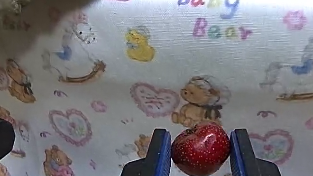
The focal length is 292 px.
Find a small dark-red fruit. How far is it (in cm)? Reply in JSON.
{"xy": [201, 150], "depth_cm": 11.3}
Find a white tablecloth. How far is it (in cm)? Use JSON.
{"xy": [295, 46], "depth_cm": 13.5}
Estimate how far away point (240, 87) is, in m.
0.150
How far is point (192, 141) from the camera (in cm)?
11.5
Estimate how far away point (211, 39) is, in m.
0.140
